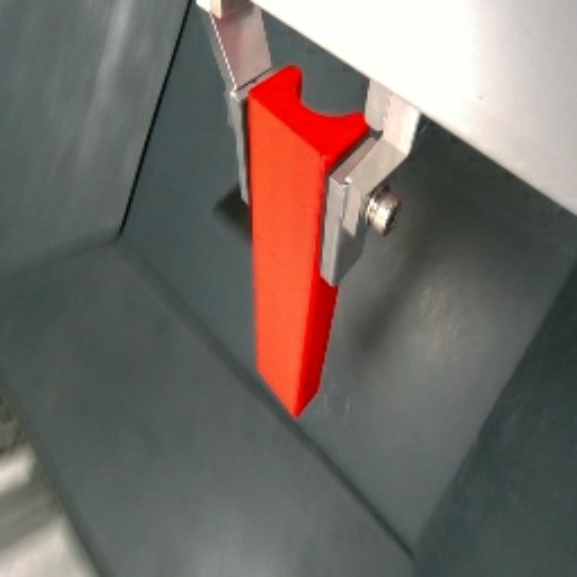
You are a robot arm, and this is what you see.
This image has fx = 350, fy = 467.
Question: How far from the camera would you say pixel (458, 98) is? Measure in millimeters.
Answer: 67 millimeters

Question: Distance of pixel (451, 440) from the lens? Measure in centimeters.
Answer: 32.7 centimeters

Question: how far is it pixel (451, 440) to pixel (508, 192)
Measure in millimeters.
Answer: 176 millimeters

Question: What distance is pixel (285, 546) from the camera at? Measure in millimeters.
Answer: 341 millimeters

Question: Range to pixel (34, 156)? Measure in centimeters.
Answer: 48.5 centimeters

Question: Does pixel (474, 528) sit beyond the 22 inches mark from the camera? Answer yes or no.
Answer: no

